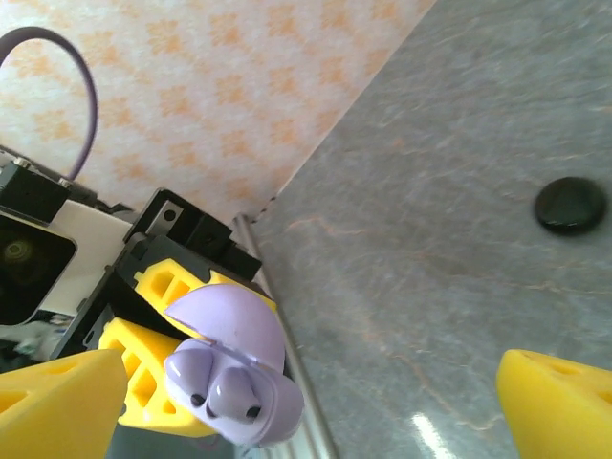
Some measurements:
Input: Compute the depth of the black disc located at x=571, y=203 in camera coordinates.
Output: 28.5cm.
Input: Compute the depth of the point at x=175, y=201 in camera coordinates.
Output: 18.9cm.
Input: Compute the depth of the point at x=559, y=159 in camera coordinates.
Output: 32.7cm.
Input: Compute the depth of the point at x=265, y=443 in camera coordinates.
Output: 10.4cm.
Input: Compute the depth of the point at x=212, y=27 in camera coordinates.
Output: 58.8cm.
